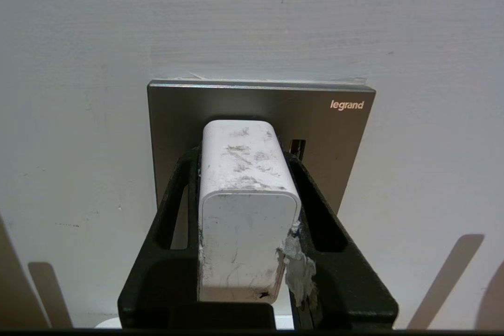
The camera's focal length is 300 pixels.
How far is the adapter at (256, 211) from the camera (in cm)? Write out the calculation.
Real size ≈ 3.0 cm
Edges: (198, 210), (299, 213)
Apparent size = √((299 − 198)² + (213 − 210)²) = 101 px
Distance = focal length × real size ÷ apparent size = 300 × 3.0 ÷ 101 = 8.9 cm
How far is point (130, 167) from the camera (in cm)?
14.0
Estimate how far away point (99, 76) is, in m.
0.118
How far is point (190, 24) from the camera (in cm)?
10.9
